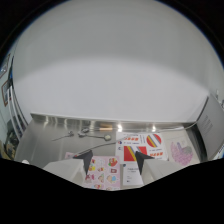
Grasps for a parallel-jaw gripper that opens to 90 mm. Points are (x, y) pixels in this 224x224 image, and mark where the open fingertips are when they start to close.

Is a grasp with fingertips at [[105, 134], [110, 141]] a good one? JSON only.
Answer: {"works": true}

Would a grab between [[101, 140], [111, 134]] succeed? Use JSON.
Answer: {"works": true}

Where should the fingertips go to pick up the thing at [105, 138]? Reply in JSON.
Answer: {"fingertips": [[101, 138], [113, 138]]}

